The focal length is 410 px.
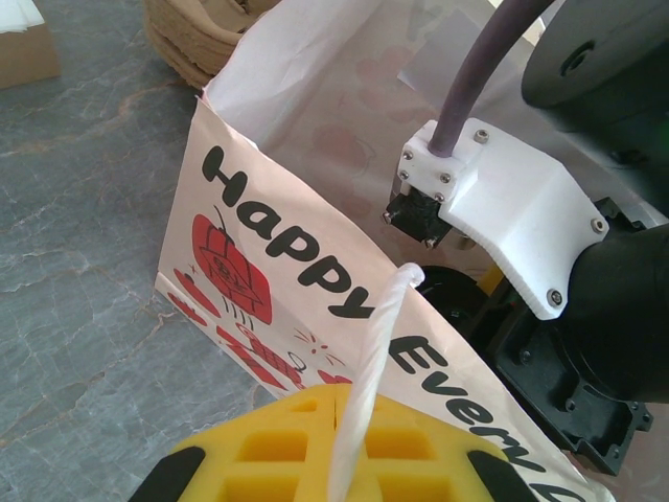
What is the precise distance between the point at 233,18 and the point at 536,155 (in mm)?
296

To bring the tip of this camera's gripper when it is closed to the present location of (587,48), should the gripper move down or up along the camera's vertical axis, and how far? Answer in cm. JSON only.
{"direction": "up", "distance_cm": 7.2}

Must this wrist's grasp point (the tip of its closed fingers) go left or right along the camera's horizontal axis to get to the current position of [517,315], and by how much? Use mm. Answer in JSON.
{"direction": "right", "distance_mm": 64}

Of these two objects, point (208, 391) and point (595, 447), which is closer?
point (595, 447)

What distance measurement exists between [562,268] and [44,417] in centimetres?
32.1

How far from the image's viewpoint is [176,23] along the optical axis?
0.953 ft

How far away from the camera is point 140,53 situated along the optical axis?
1.207 ft

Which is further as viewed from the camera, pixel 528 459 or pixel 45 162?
pixel 45 162

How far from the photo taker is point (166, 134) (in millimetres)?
359

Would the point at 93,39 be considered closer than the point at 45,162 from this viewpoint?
No

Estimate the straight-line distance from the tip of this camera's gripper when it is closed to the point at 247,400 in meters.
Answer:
0.26

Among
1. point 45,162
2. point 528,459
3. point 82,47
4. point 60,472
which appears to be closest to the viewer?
point 528,459

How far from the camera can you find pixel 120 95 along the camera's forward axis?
350mm

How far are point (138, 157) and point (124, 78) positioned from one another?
0.07 m

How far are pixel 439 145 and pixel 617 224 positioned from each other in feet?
0.30

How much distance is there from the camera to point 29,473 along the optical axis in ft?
0.87

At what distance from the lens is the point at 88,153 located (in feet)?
1.08

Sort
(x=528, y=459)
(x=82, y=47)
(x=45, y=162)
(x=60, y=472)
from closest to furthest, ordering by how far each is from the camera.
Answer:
1. (x=528, y=459)
2. (x=60, y=472)
3. (x=45, y=162)
4. (x=82, y=47)

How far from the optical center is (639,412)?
0.15 m

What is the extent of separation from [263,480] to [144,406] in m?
0.28

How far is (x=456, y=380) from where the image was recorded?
12.6 centimetres

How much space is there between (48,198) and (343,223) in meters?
0.29

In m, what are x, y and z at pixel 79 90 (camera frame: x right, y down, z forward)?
(-0.207, -0.134, 0.338)

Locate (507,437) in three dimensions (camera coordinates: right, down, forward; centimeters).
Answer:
(5.8, 6.0, 13.2)

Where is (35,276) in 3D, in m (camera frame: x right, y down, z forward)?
(-0.211, 0.018, 0.292)

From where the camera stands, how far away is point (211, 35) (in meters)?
0.28

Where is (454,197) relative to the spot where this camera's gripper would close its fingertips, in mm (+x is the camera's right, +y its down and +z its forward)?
(41, -53, 44)
